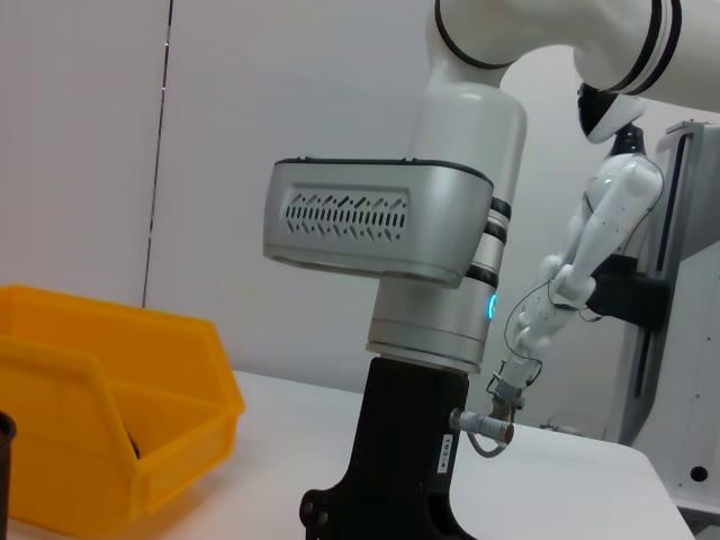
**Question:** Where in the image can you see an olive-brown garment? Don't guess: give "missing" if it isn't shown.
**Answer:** missing

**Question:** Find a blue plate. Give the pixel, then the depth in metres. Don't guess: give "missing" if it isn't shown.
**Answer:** missing

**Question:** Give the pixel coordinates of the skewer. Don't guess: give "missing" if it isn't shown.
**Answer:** missing

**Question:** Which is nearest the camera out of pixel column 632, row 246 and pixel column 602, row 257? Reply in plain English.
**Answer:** In the comparison between pixel column 632, row 246 and pixel column 602, row 257, the closer to the camera is pixel column 602, row 257.

